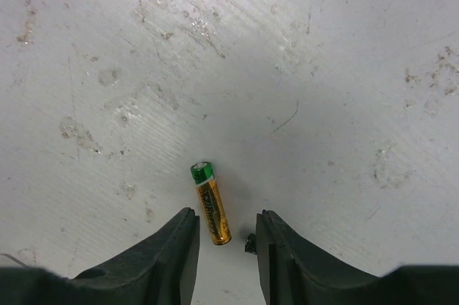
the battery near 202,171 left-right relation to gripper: left
